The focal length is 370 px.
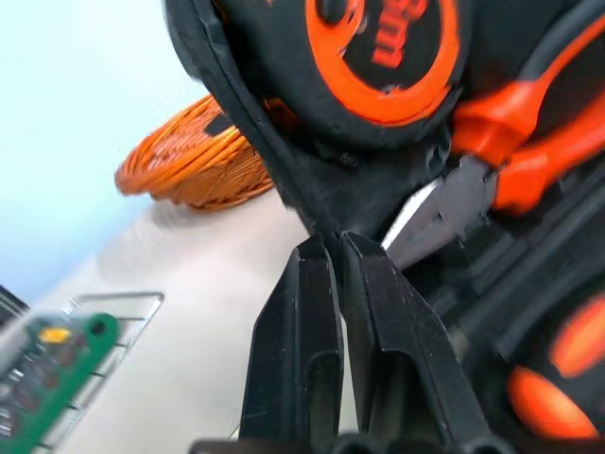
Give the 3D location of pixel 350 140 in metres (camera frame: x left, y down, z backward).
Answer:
(-0.013, -0.023, -0.098)

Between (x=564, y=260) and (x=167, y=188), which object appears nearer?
(x=564, y=260)

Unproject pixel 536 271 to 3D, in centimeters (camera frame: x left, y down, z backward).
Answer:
(-8.0, 1.5, -12.5)

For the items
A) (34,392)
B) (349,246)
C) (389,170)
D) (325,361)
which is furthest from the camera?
(34,392)

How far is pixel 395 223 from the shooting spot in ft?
0.369

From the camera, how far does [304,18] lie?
0.085 m

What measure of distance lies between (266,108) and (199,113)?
1.256 feet

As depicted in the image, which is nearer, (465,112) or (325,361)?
(325,361)

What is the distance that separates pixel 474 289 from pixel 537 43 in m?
0.080

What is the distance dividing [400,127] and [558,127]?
6.6cm

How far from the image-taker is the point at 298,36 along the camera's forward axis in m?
0.085

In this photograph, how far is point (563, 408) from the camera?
0.098m

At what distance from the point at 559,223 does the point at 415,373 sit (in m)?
0.105

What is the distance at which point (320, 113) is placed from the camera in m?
0.092

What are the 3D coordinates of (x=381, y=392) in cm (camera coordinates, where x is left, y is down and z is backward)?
(-1.4, 2.9, -6.5)

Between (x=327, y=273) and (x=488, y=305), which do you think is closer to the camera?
(x=327, y=273)

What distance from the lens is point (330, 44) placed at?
9.0 centimetres

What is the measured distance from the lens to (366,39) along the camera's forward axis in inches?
3.70

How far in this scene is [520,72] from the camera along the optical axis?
0.114 m

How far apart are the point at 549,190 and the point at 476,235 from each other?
1.33 inches

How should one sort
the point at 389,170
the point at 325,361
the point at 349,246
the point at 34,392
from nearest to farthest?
1. the point at 325,361
2. the point at 349,246
3. the point at 389,170
4. the point at 34,392

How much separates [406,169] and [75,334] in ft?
0.862

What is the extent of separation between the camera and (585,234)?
127mm
